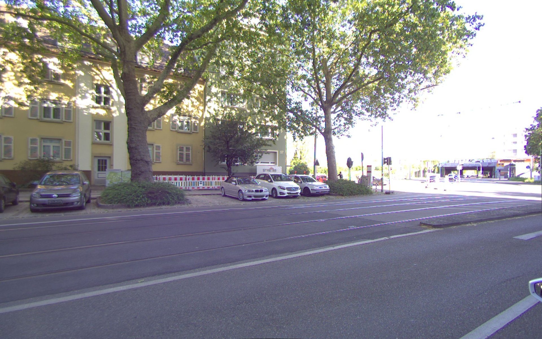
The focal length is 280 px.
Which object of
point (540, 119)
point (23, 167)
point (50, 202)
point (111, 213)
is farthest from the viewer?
point (540, 119)

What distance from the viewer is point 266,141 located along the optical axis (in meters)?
31.5

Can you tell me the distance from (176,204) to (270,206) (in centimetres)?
470

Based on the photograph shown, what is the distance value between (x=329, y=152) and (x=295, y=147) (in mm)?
46580

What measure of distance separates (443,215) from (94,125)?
102 ft

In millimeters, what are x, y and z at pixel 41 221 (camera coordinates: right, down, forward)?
(-6621, 1365, 7945)

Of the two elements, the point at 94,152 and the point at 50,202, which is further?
the point at 94,152

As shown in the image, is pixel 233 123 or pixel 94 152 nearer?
pixel 94 152

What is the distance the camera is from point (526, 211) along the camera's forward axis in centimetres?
1034

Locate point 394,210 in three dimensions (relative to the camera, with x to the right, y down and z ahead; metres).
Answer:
(4.54, 1.41, 10.39)

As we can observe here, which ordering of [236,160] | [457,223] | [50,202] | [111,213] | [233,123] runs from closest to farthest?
[457,223]
[111,213]
[50,202]
[233,123]
[236,160]

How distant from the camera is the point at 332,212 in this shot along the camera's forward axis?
32.0 ft

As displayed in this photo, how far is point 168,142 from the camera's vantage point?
2619cm

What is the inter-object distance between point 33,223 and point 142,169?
6.77 m

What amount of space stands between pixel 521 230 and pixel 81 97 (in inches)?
1085

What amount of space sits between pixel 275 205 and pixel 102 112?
19.2 m

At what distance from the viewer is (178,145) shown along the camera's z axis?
2671 cm

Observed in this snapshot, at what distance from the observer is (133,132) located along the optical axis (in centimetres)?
1397

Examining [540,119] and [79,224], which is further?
[540,119]

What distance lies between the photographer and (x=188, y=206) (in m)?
12.1

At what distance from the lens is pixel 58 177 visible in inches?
499

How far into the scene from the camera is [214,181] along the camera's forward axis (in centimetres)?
2219

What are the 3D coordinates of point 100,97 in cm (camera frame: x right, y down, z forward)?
(-1441, -593, 2327)
